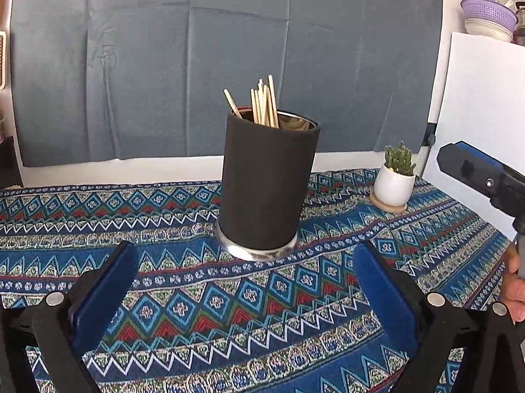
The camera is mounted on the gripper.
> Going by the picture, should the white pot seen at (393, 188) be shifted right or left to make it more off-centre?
right
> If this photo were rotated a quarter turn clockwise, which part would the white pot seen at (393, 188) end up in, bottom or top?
bottom
